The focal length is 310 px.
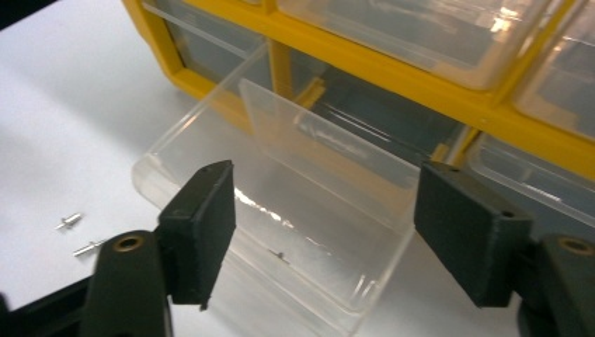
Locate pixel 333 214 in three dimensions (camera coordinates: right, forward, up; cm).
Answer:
(2.8, 23.2, -3.4)

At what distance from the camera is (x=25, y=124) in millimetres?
290

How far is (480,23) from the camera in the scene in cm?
11.2

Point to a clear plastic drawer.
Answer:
(281, 204)

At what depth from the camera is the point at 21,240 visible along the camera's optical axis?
23.1 cm

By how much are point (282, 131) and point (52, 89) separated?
0.283 metres

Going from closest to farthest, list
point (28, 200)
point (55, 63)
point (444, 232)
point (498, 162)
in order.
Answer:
point (444, 232), point (498, 162), point (28, 200), point (55, 63)

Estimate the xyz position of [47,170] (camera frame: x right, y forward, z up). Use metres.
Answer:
(-0.217, 0.262, -0.001)

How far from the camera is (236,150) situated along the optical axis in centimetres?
26.6

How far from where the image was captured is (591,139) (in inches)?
4.49

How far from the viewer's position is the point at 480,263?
2.85 inches

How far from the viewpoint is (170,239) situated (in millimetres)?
70

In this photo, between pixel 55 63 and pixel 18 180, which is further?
pixel 55 63

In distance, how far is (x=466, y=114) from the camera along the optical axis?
5.21 inches

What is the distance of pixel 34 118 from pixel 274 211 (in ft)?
0.846

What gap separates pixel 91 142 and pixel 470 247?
309mm

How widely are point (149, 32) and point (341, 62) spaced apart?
0.180 meters

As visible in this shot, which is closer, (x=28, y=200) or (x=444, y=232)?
(x=444, y=232)
